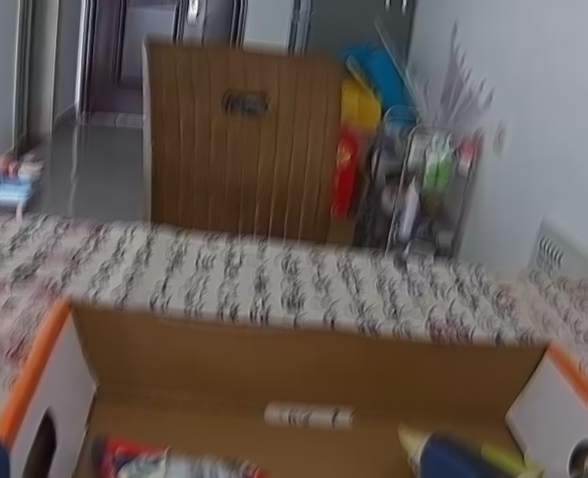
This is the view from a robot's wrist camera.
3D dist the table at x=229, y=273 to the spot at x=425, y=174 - 147.8 cm.
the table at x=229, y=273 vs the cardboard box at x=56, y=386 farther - The table.
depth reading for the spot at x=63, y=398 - 32.7 cm.
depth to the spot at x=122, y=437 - 36.1 cm.
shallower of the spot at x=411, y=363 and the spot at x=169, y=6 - The spot at x=411, y=363.
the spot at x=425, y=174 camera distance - 199.2 cm.
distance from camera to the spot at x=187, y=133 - 115.0 cm.
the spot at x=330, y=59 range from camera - 124.6 cm.
